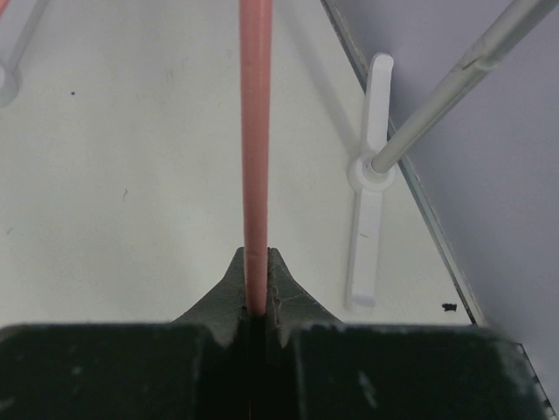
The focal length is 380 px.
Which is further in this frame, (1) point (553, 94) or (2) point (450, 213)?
(2) point (450, 213)

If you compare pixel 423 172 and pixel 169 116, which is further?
pixel 423 172

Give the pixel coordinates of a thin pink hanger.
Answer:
(254, 131)

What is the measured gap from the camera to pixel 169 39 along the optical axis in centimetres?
53.0

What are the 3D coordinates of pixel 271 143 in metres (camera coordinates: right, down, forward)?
(-0.012, -0.090, 0.515)

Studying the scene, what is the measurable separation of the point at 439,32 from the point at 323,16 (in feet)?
0.65

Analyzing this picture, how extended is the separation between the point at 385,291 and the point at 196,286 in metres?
0.24

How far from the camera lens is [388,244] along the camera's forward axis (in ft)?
1.65

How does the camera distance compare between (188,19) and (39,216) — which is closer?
(39,216)

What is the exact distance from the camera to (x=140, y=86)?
19.80 inches

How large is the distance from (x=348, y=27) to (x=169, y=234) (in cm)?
42.3

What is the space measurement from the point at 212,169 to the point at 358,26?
330mm

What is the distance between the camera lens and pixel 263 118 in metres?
0.07

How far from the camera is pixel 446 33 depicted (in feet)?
1.49

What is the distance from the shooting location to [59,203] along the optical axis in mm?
446

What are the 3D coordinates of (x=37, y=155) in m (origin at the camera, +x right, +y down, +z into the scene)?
(-0.301, -0.068, 0.455)

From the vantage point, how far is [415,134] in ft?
1.26

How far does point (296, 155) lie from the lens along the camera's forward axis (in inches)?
20.36
